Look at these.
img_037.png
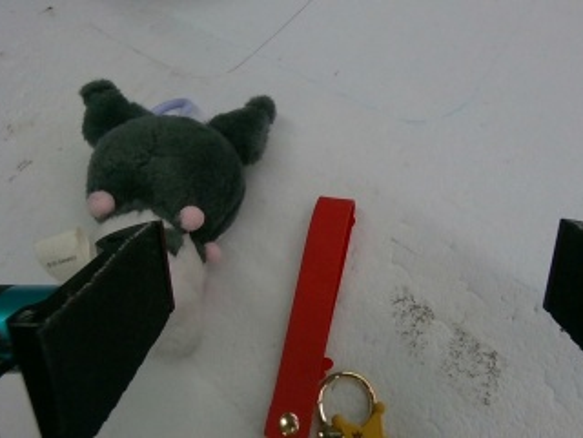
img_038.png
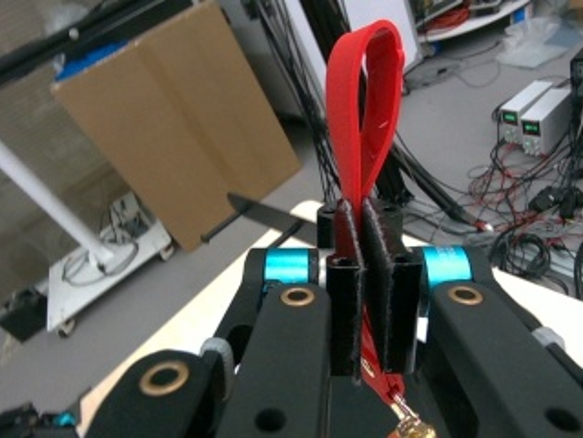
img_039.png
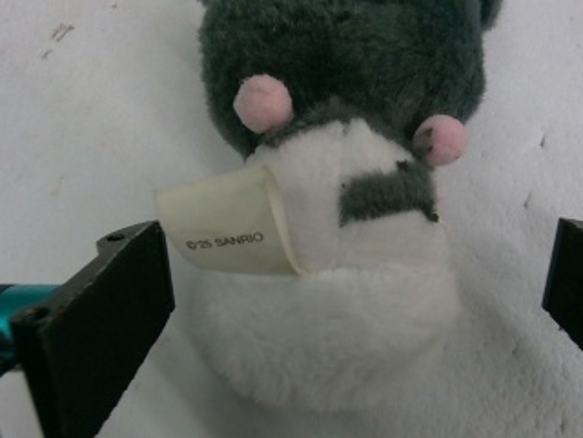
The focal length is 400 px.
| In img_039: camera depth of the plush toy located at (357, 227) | 2.3 inches. |
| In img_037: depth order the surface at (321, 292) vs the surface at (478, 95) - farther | The surface at (478, 95). |
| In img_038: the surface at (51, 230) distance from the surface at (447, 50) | 101.4 inches. |
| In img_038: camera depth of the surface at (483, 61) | 82.8 inches. |
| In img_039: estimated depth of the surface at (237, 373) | 2.5 inches. |
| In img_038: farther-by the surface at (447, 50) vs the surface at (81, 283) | 13.6 inches. |
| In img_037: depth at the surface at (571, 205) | 7.1 inches. |
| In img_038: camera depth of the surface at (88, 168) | 87.7 inches. |
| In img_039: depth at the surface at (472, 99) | 3.3 inches. |
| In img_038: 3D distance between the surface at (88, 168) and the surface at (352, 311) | 96.1 inches. |
